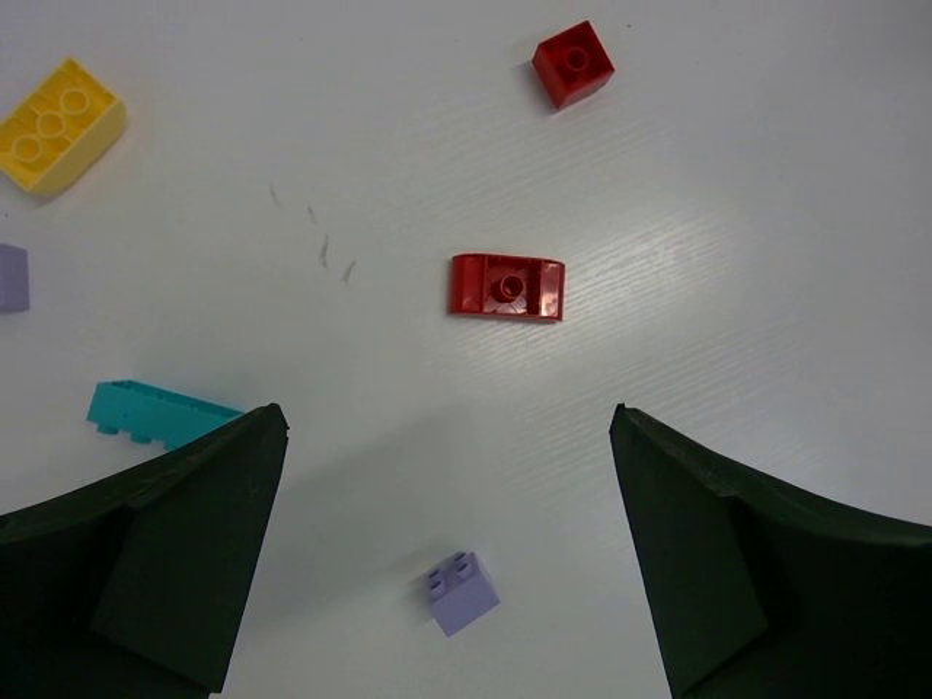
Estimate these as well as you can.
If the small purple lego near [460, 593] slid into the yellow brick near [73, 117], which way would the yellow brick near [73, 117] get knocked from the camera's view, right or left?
left
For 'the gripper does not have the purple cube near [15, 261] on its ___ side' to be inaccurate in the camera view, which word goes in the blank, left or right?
left
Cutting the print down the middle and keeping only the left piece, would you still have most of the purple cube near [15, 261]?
yes
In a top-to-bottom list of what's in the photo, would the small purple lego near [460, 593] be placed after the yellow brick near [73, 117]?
yes
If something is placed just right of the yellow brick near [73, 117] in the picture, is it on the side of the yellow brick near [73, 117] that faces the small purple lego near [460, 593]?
yes
